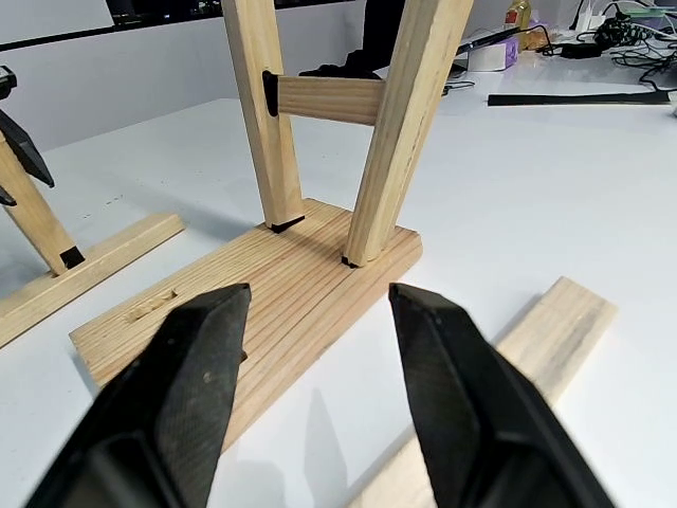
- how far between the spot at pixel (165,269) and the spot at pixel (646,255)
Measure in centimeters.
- 40.6 cm
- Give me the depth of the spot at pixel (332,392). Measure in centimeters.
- 18.9 cm
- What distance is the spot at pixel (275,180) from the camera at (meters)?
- 0.269 m
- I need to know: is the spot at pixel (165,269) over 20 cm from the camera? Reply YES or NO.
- YES
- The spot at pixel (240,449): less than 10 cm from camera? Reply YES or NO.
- NO
